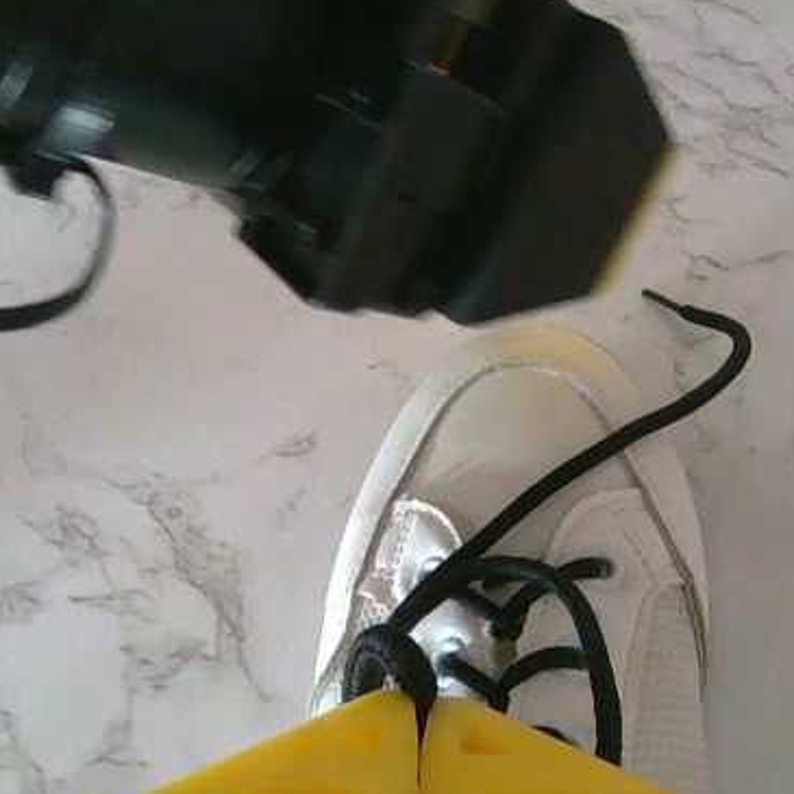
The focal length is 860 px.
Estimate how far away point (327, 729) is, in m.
0.081
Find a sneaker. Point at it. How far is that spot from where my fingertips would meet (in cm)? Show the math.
Where the fingertips would meet: at (420, 744), depth ≈ 9.3 cm
Sneaker: at (525, 536), depth ≈ 17.6 cm
Forward = object depth − fingertip depth = 17.6 − 9.3 = 8.3 cm
Right of the fingertips ≈ 2.2 cm
Down from the fingertips ≈ -1.1 cm
Total distance = √(forward² + right² + down²) = √(8.3² + 2.2² + (-1.1)²) = 8.7 cm
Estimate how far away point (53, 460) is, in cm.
29.9
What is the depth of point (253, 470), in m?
0.271
